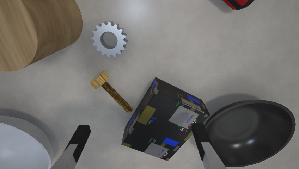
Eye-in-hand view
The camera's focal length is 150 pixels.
How far do I shift left or right to line up with the gear?
A) left: 4cm
B) right: 4cm
A) left: 4cm
What's the move from fingertips to the bowl seen at x=249, y=131, per gripper axis?
A) left: 14cm, up: 5cm, forward: 5cm
B) right: 14cm, down: 5cm, forward: 5cm
C) left: 14cm, down: 5cm, forward: 5cm
D) right: 14cm, up: 5cm, forward: 5cm
B) right: 14cm, down: 5cm, forward: 5cm
Is the box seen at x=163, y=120 leftward or rightward of the gripper?
A) right
B) left
A) right
what move, relative to the hand itself, reaches the bolt
A) left: 3cm, up: 1cm, forward: 4cm
B) right: 3cm, up: 1cm, forward: 4cm
A) left: 3cm, up: 1cm, forward: 4cm
For the gear, give the up-or-down offset from the gripper's boresight in the wrist image.
A) up: 6cm
B) down: 6cm
A) up: 6cm
Is the box still farther away than 3.3cm along the line the tool tip is pointing?
A) No
B) Yes
A) No
remaining end effector advance to the gear?
A) 4cm
B) 3cm
C) 2cm
A) 4cm
